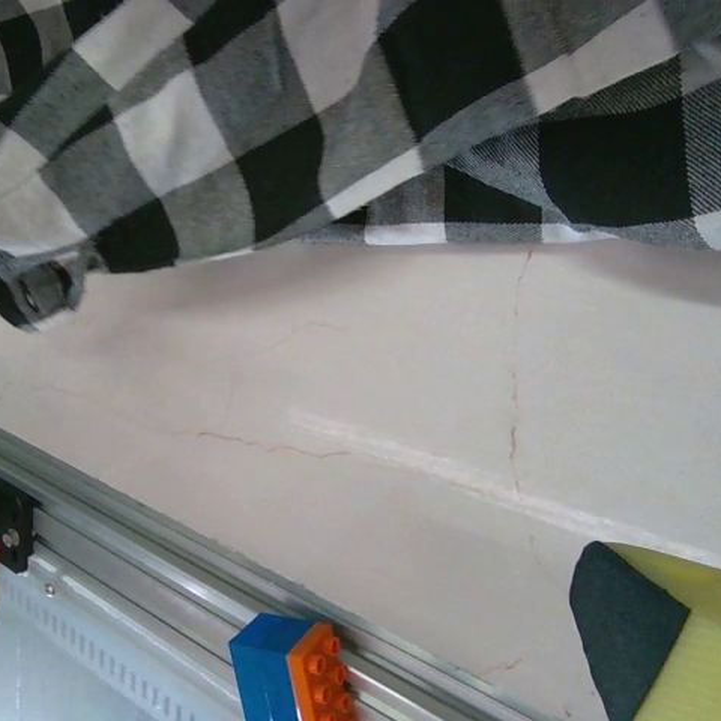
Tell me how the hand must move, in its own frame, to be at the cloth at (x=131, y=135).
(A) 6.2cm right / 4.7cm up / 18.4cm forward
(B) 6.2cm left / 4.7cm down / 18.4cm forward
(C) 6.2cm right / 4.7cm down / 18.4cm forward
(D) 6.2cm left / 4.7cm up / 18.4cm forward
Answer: (D) 6.2cm left / 4.7cm up / 18.4cm forward
